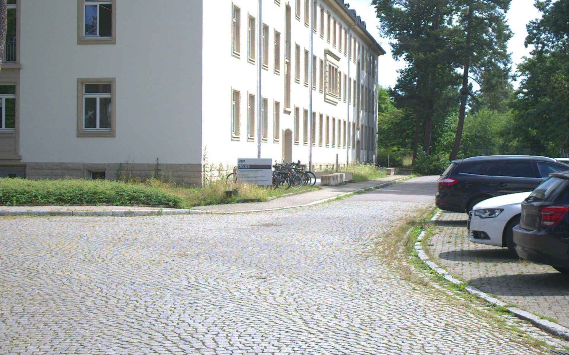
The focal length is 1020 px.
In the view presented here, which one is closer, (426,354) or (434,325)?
(426,354)

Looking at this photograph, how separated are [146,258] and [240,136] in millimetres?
28113

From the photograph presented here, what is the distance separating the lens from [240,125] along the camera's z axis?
42.3m

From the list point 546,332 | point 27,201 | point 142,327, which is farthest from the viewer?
point 27,201

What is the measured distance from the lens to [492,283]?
12.7 m

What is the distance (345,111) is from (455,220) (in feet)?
164

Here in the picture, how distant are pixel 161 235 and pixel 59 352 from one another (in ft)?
34.9

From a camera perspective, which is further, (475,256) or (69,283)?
(475,256)

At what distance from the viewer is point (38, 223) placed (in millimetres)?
21564

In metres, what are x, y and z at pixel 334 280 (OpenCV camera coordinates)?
(0.63, 1.28, 12.26)

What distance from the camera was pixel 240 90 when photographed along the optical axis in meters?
42.3

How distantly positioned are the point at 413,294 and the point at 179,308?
2.84 m

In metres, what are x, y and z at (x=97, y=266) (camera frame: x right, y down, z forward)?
(-2.45, 1.21, 13.46)

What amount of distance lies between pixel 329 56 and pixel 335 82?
2.77 metres

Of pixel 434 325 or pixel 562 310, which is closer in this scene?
pixel 434 325

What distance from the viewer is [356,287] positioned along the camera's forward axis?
11.7 metres

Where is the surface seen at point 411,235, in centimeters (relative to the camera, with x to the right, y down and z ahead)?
(244, 115, 1920)

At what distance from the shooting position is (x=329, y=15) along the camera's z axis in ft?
214

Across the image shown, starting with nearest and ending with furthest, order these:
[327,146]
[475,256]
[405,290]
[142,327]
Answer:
[142,327] → [405,290] → [475,256] → [327,146]

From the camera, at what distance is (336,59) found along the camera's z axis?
67.8m

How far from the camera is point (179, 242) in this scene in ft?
56.2

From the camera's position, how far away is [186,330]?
28.2 ft

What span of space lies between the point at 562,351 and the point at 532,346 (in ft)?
0.83
